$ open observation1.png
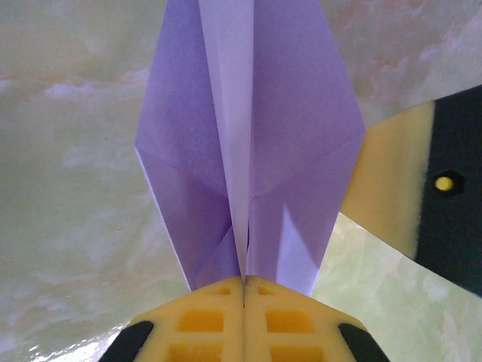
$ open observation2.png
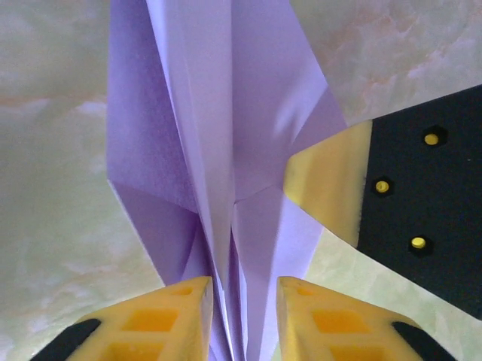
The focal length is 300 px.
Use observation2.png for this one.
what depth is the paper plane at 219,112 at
about 4.4 in

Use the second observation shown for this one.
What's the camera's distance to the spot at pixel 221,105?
about 4.4 in

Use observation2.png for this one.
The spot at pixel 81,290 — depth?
about 4.4 in

